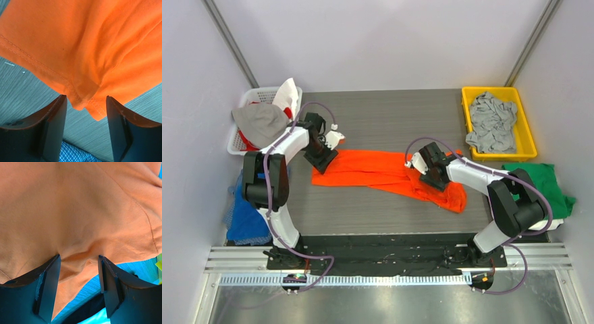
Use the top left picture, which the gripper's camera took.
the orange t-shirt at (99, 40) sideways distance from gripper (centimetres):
right 1.4
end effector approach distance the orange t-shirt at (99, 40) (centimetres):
3.3
